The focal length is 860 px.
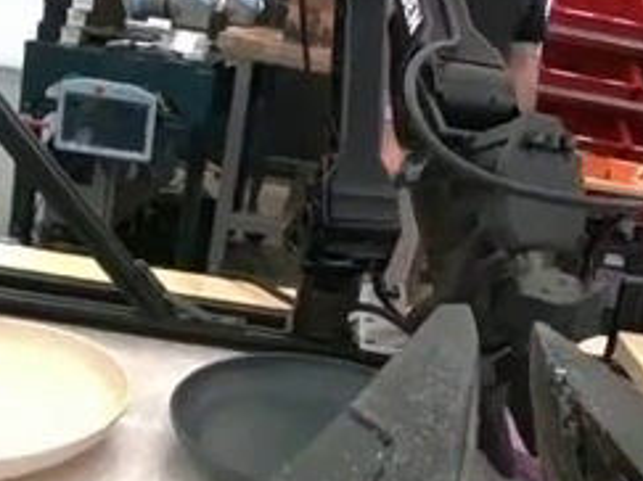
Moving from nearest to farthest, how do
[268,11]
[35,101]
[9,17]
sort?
[35,101] < [268,11] < [9,17]

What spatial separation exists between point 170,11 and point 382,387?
8.640 feet

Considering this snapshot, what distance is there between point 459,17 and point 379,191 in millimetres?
188

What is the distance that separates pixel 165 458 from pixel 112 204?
86.61 inches

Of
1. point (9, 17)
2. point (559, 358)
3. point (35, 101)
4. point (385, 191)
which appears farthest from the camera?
point (9, 17)

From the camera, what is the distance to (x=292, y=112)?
2.795 m

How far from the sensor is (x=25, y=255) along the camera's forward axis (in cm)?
82.4

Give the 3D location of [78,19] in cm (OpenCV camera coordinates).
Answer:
(-70.9, -65.4, 257.1)

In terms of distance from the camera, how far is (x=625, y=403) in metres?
0.077

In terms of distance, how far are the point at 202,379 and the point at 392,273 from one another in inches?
7.25

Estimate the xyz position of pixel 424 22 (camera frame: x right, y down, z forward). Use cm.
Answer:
(6.9, -14.4, 55.7)

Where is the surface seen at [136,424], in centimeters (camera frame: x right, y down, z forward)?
(-11.8, 11.9, 57.9)

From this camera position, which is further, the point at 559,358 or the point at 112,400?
the point at 112,400

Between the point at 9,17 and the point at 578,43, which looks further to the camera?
the point at 9,17

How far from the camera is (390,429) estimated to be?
0.240ft

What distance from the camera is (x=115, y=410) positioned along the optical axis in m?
0.555

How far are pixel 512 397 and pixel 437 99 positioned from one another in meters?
0.199

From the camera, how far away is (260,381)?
0.636 meters

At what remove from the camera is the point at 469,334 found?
0.100 m

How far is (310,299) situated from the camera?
2.416 ft

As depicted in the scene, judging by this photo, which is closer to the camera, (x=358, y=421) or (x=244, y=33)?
(x=358, y=421)

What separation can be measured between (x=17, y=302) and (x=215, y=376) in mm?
197

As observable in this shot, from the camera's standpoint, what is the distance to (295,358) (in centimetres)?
67.0
